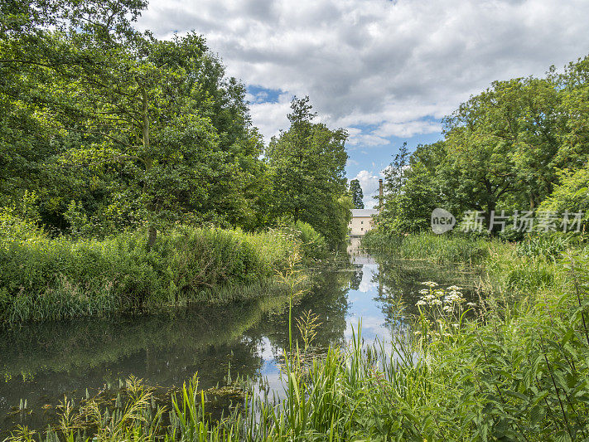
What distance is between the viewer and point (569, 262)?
7.05ft

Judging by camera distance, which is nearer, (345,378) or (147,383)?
(345,378)

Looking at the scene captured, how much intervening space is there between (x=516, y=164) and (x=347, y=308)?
1612 cm

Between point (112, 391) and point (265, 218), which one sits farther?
point (265, 218)

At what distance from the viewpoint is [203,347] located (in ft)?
21.1

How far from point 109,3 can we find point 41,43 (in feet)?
9.04

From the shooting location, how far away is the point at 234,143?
79.7 feet

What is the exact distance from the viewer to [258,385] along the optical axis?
476 cm

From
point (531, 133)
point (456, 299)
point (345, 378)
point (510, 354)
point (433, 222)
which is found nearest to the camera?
point (510, 354)

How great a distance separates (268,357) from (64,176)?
7.51 meters

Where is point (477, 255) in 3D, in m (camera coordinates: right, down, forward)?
(9.77, 1.82, 17.82)

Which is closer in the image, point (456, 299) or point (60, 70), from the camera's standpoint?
point (456, 299)

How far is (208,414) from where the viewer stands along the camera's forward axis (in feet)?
12.5

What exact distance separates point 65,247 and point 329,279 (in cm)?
990

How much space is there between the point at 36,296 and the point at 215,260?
191 inches

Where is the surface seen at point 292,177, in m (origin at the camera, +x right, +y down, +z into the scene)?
(-0.20, -2.86, 21.65)

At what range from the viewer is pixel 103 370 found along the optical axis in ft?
17.2

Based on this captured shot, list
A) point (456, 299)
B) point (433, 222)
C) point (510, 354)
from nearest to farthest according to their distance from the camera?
1. point (510, 354)
2. point (456, 299)
3. point (433, 222)

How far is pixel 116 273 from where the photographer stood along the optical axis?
8.59 meters

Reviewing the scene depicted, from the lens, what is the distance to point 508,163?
842 inches

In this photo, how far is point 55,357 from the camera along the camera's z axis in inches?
224

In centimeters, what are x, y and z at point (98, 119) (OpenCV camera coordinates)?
(-626, -323, 1019)

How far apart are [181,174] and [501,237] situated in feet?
65.6
